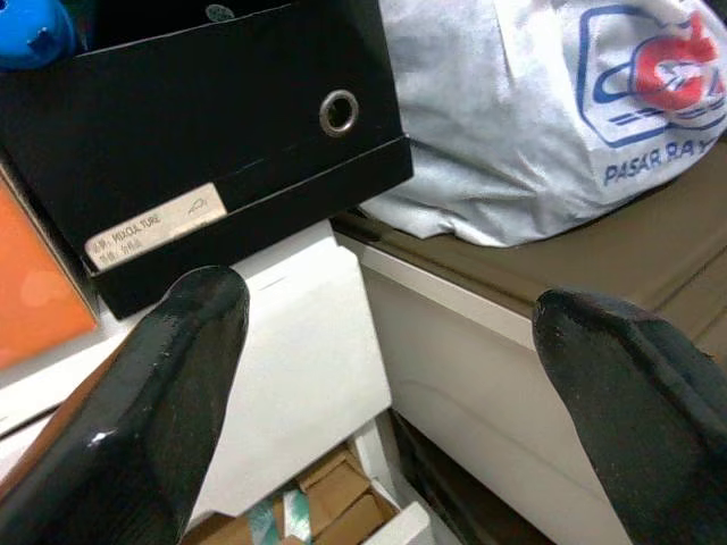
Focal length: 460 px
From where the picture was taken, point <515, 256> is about 0.346 m away.
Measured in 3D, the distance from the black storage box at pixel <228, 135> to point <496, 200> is 0.195 m.
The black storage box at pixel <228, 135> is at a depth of 0.245 m.
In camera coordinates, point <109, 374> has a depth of 0.061 m.
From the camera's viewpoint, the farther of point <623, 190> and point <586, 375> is point <623, 190>.
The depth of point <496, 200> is 0.340 m.
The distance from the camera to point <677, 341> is 0.070 m.
